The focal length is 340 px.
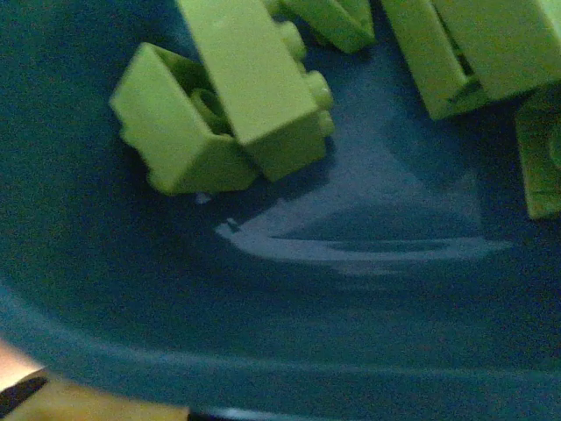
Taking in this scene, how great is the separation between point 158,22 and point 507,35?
0.095 metres

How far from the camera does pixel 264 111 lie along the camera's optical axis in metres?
0.069

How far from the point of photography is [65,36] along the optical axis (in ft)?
0.259

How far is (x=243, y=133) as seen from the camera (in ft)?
0.223

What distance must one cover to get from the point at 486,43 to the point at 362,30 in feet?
0.126

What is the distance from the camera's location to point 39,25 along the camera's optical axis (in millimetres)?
73

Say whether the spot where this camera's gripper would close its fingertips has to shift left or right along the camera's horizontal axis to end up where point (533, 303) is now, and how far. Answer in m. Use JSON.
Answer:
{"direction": "right", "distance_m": 0.049}

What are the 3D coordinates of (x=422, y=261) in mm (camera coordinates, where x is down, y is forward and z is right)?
(13, 87, 36)

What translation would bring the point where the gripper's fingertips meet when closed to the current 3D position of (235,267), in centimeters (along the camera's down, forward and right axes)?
(-2.0, 0.2, -1.4)

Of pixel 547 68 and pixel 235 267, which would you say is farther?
pixel 235 267

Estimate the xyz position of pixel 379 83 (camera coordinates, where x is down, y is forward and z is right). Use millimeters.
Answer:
(-37, 100, 28)

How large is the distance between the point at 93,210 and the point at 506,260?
9.7cm

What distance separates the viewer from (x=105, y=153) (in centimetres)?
8.2

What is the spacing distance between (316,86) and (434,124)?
0.041 m

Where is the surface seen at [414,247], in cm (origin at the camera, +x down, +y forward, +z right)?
(1.0, 9.0, 3.4)

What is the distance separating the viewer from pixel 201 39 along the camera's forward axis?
76mm

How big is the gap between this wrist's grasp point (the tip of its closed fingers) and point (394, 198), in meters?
0.049

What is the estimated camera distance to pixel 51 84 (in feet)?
0.240

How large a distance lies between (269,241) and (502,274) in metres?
0.059

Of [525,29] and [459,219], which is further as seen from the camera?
[459,219]

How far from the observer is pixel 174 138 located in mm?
73

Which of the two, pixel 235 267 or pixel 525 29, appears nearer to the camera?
pixel 525 29

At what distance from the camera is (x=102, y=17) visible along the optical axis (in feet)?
0.291

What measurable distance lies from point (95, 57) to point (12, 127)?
0.107 feet
